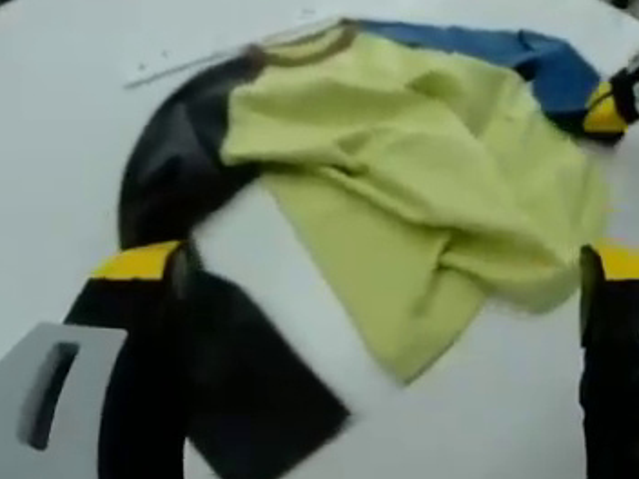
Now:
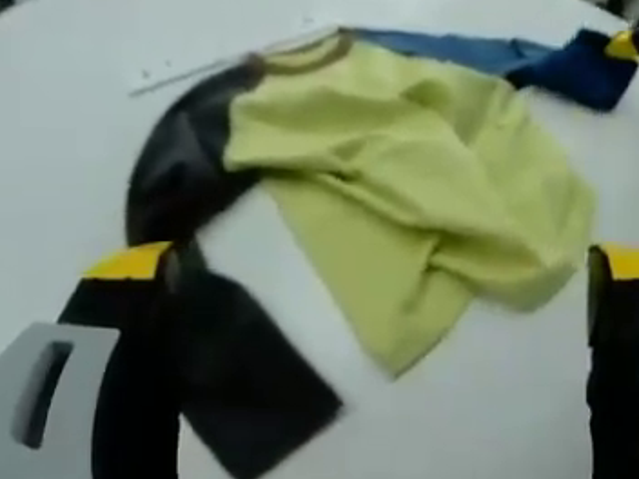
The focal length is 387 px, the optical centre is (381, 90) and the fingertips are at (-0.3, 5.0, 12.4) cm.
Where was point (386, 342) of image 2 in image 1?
[395, 346]
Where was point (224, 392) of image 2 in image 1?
[224, 396]
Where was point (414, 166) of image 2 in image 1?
[421, 158]
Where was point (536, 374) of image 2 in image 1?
[552, 378]
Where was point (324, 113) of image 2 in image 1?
[326, 105]
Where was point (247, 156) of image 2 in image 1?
[246, 150]
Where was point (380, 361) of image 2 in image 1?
[389, 367]
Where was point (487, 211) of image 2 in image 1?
[498, 206]
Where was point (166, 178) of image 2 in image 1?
[161, 173]
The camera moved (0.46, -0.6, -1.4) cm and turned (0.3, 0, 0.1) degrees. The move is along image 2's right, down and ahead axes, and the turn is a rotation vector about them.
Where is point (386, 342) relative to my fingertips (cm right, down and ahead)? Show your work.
In image 1: (395, 346)
Lens distortion: too large to triangulate
Depth by eye: about 19.5 cm
Right of the camera: about 0.3 cm
Down from the camera: about 15.0 cm
Offset = (right, down, depth) - fingertips = (0.3, 15.0, 19.5) - (-0.3, 5.0, 12.4) = (0.6, 10.0, 7.1) cm
Would closing now pinch that exact spot? no
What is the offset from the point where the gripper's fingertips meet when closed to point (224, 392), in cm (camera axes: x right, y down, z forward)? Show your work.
In image 1: (224, 396)
Lens distortion: too large to triangulate
Depth by eye: about 15.7 cm
Right of the camera: about -9.0 cm
Down from the camera: about 17.4 cm
Offset = (right, down, depth) - fingertips = (-9.0, 17.4, 15.7) - (-0.3, 5.0, 12.4) = (-8.7, 12.4, 3.3) cm
Would closing now pinch that exact spot? no
